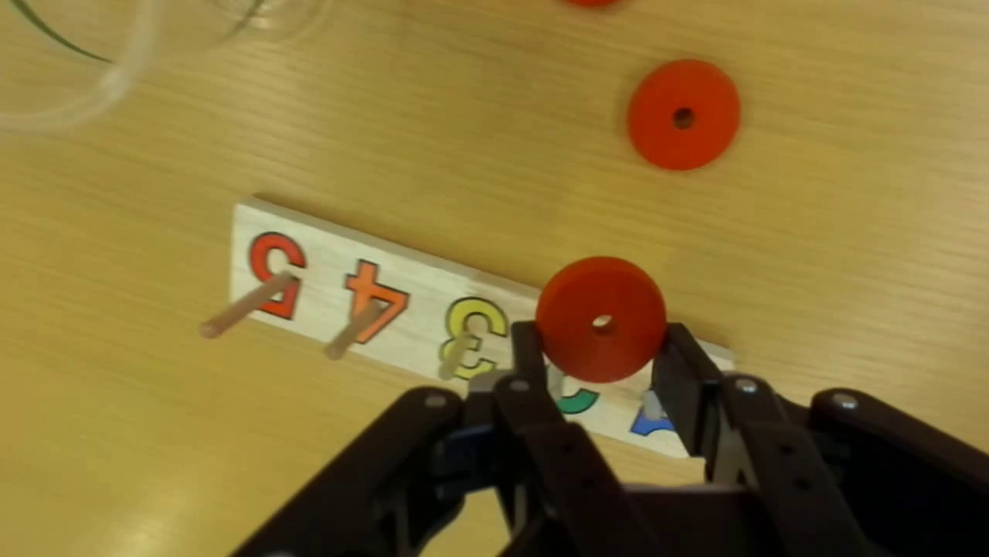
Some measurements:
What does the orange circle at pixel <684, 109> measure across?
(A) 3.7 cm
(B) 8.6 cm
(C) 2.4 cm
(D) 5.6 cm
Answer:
A
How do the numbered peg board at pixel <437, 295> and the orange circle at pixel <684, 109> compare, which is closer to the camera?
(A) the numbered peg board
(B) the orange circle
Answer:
B
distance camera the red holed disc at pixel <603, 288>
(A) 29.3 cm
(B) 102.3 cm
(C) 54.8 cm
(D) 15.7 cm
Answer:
D
